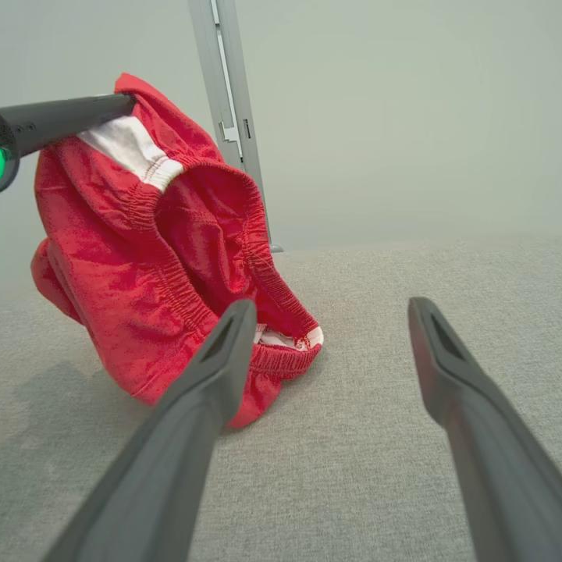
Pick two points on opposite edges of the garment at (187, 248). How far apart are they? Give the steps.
Actual size: about 13.7 cm
Edge pixels: (91, 339), (255, 185)
Apparent size = sqrt((255 - 91)^2 + (339 - 185)^2) = 225 px
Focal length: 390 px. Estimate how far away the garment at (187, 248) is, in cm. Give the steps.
Distance = focal length * actual size / apparent size = 390 * 13.7 / 225 = 23.7 cm
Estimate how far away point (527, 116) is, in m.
0.737
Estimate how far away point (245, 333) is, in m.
0.098
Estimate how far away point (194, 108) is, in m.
0.709
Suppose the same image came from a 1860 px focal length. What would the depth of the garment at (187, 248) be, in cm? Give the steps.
Distance = focal length * actual size / apparent size = 1860 * 13.7 / 225 = 113.3 cm
